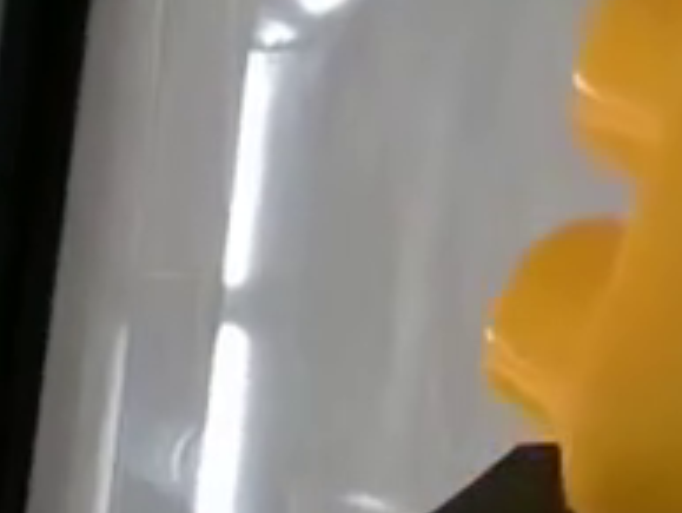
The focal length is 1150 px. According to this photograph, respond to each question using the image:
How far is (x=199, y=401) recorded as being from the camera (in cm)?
25.0

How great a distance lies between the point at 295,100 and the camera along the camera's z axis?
225 millimetres

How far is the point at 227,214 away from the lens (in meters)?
0.244

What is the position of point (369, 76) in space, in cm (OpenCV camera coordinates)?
(0.6, -3.2, 20.6)

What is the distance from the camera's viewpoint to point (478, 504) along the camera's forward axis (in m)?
0.087

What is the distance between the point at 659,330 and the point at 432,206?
91 mm

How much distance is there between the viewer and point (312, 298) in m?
0.217

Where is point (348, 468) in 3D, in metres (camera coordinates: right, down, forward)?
(0.002, 0.037, 0.206)

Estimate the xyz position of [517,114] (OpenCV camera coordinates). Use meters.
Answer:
(0.027, -0.022, 0.174)

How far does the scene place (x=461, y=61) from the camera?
186 mm

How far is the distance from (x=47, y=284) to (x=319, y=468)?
118 millimetres

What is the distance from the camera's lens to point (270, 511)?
226 millimetres

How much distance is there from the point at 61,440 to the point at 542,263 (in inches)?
7.70

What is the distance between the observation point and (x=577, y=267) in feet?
0.427

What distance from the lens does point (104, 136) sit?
0.957 ft
